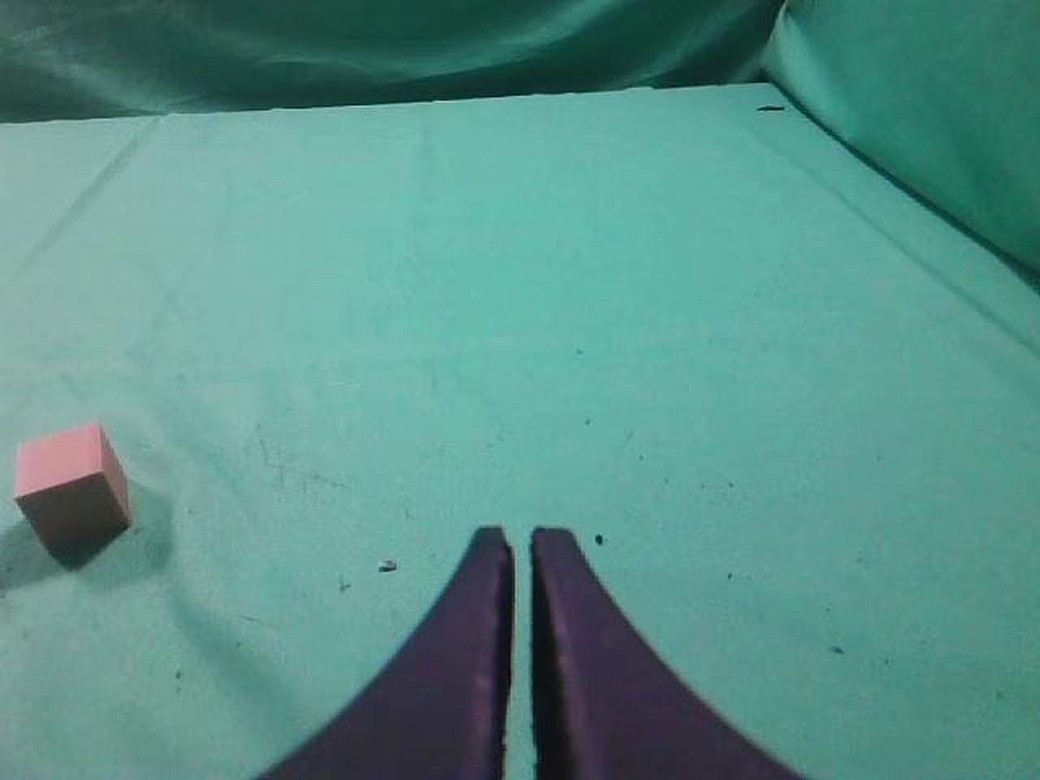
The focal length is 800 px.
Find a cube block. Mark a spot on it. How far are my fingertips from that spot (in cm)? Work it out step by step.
Where the fingertips would meet: pixel (515, 527), depth ~ 12.1 cm
Cube block: pixel (70, 481), depth ~ 29.3 cm
Forward = object depth - fingertip depth = 29.3 - 12.1 = 17.2 cm
Right of the fingertips ~ -16.4 cm
Down from the fingertips ~ 1.9 cm
Distance = sqrt(forward**2 + right**2 + down**2) = sqrt(17.2**2 + (-16.4)**2 + 1.9**2) = 23.8 cm
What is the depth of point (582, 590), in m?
0.10
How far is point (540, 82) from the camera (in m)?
0.71
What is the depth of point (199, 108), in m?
0.72
